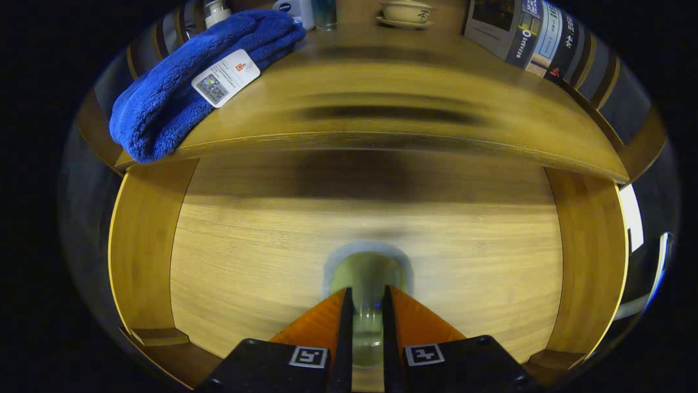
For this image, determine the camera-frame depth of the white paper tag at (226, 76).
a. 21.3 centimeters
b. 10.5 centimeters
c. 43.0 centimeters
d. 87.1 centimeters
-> b. 10.5 centimeters
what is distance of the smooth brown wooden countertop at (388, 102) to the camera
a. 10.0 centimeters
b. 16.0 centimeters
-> a. 10.0 centimeters
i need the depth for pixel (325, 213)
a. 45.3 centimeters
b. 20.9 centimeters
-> b. 20.9 centimeters
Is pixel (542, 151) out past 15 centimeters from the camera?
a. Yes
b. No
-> b. No
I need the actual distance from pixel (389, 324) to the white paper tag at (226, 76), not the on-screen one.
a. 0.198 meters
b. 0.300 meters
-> a. 0.198 meters
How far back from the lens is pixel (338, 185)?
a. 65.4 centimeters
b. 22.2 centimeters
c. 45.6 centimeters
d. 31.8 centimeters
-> b. 22.2 centimeters
